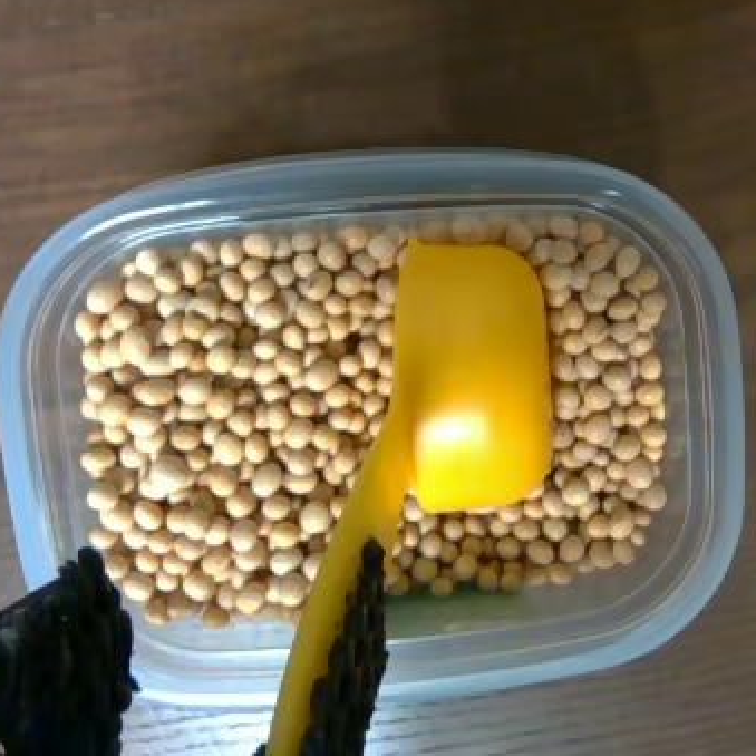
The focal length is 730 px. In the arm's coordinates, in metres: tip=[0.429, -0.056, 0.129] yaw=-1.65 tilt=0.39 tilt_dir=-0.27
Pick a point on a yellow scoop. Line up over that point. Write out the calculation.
Yellow scoop: pixel (462, 442)
Where the gripper would land: (443, 499)
Gap right in the picture ≈ 0.004 m
Gap up in the picture ≈ 0.013 m
Picture right, in the arm's axes = (cos(yaw), sin(yaw)) = (cos(-1.65), sin(-1.65)) = (-0.079, -0.997)
Picture up, in the arm's axes = (-sin(yaw), cos(yaw)) = (0.997, -0.079)
Move = gap right * picture right + gap up * picture up = 0.004 * (-0.079, -0.997) + 0.013 * (0.997, -0.079) = (0.013, -0.005) m
New position = tip + move = (0.429, -0.056) + (0.013, -0.005) = (0.442, -0.061) m
Distance to move = sqrt(0.013^2 + (-0.005)^2) = 0.014 m
Lined up before moving (within 0.02 m)? 0.014 < 0.02, so yes
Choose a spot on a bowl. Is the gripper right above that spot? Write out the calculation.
Bowl: pixel (478, 643)
Where the gripper would land: (443, 499)
Gap right in the picture ≈ 0.009 m
Gap up in the picture ≈ -0.036 m
Picture right, in the arm's axes = (cos(yaw), sin(yaw)) = (cos(-1.65), sin(-1.65)) = (-0.079, -0.997)
Picture up, in the arm's axes = (-sin(yaw), cos(yaw)) = (0.997, -0.079)
Move = gap right * picture right + gap up * picture up = 0.009 * (-0.079, -0.997) + (-0.036) * (0.997, -0.079) = (-0.037, -0.006) m
New position = tip + move = (0.429, -0.056) + (-0.037, -0.006) = (0.392, -0.062) m
Distance to move = sqrt((-0.037)^2 + (-0.006)^2) = 0.037 m
Lined up (within 0.02 m)? 0.037 >= 0.02, so no
